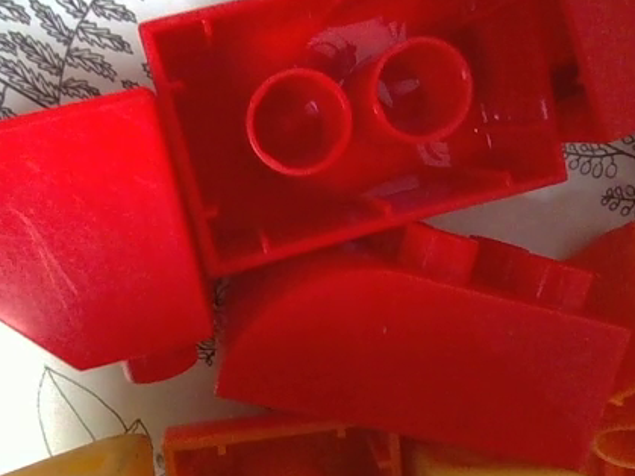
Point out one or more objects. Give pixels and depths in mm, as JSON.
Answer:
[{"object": "loose bricks", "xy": [414, 357], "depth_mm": 70}]

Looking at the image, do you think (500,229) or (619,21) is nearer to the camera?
(619,21)

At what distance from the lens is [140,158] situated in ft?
0.201

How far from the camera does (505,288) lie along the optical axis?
0.248 ft

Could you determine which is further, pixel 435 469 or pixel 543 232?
pixel 543 232

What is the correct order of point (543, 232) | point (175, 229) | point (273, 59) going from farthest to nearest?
point (543, 232), point (273, 59), point (175, 229)

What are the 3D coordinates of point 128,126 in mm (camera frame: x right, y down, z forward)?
(-20, -12, 61)

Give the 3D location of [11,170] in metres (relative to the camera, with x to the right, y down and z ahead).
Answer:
(-0.032, -0.007, 0.059)

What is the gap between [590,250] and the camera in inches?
3.93

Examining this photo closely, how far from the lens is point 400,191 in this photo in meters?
0.084

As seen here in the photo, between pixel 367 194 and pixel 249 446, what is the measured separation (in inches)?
1.57

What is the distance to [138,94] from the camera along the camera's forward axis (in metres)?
0.061

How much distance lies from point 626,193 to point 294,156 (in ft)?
0.209

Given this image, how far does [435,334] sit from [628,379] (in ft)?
0.091

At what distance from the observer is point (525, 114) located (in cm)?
7.7

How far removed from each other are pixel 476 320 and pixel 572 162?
0.152ft

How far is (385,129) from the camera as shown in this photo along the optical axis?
7.5 centimetres

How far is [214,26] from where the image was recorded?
0.071m
